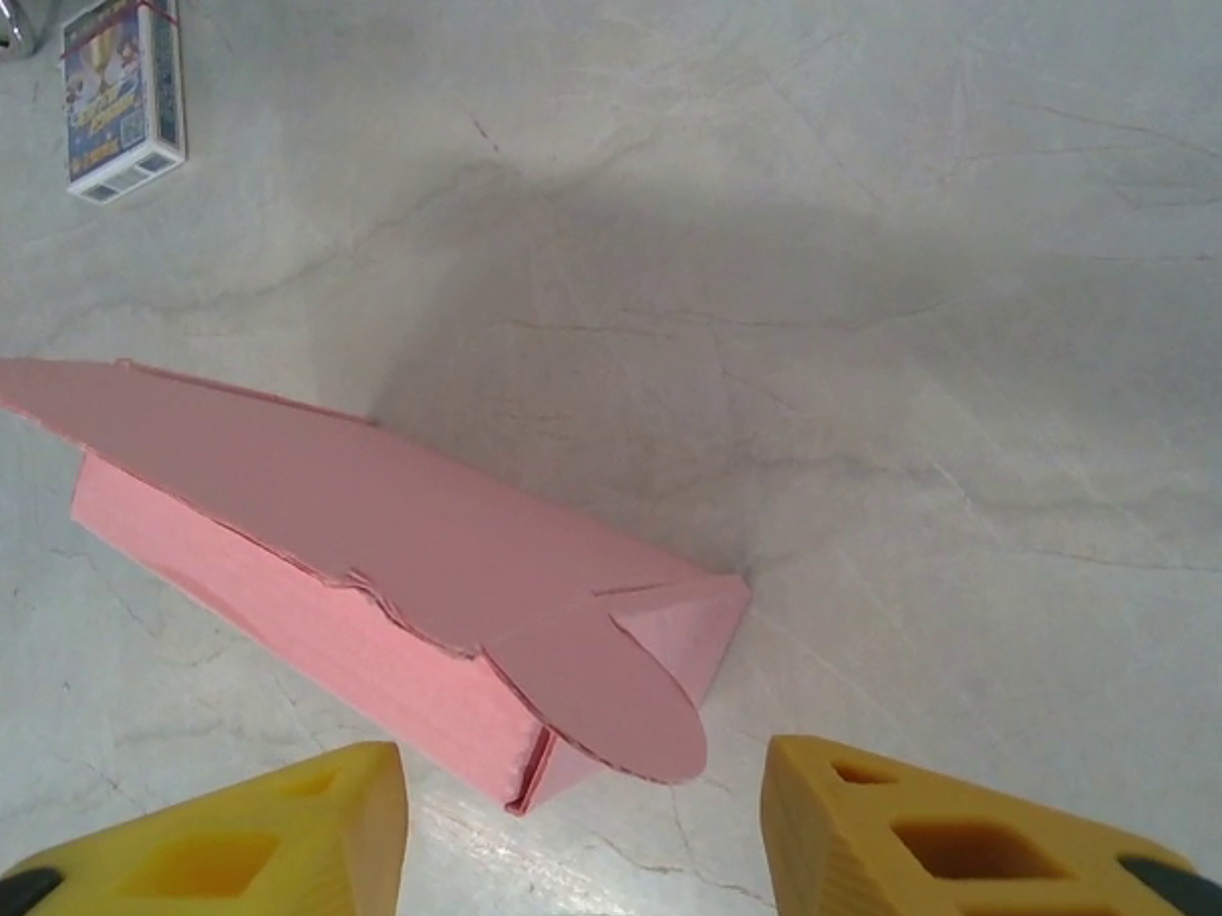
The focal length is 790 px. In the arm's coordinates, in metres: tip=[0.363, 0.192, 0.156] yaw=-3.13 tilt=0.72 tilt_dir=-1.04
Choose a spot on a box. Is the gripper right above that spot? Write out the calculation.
Box: pixel (315, 514)
Where the gripper would land: (633, 757)
Offset right in the picture ≈ -0.062 m
Offset up in the picture ≈ 0.038 m
Picture right, in the arm's axes = (cos(yaw), sin(yaw)) = (cos(-3.13), sin(-3.13)) = (-1.000, -0.012)
Picture up, in the arm's axes = (-sin(yaw), cos(yaw)) = (0.012, -1.000)
Move = offset right * picture right + offset up * picture up = -0.062 * (-1.000, -0.012) + 0.038 * (0.012, -1.000) = (0.062, -0.037) m
New position = tip + move = (0.363, 0.192) + (0.062, -0.037) = (0.425, 0.155) m
Distance to move = sqrt(0.062^2 + (-0.037)^2) = 0.072 m
Lined up (within 0.02 m)? 0.072 >= 0.02, so no
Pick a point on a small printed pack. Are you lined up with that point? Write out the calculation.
Small printed pack: pixel (123, 97)
Where the gripper would land: (633, 757)
Offset right in the picture ≈ -0.273 m
Offset up in the picture ≈ 0.247 m
Picture right, in the arm's axes = (cos(yaw), sin(yaw)) = (cos(-3.13), sin(-3.13)) = (-1.000, -0.012)
Picture up, in the arm's axes = (-sin(yaw), cos(yaw)) = (0.012, -1.000)
Move = offset right * picture right + offset up * picture up = -0.273 * (-1.000, -0.012) + 0.247 * (0.012, -1.000) = (0.276, -0.244) m
New position = tip + move = (0.363, 0.192) + (0.276, -0.244) = (0.639, -0.052) m
Distance to move = sqrt(0.276^2 + (-0.244)^2) = 0.368 m
Lined up (within 0.02 m)? 0.368 >= 0.02, so no
